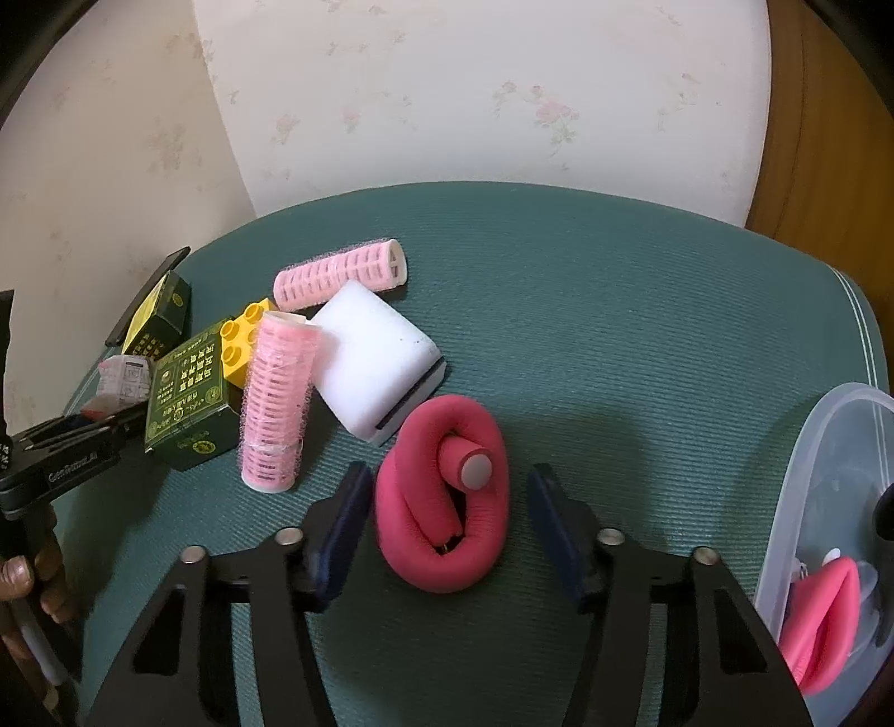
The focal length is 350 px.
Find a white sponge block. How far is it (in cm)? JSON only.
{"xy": [375, 358], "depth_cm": 12.2}
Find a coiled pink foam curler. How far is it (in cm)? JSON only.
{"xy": [441, 497], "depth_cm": 10.1}
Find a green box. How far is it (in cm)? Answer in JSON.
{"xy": [188, 403], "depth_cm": 12.5}
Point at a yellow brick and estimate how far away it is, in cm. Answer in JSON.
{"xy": [239, 346], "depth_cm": 13.2}
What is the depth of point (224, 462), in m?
0.143
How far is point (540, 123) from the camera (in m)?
0.326
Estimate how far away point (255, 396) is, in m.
0.113
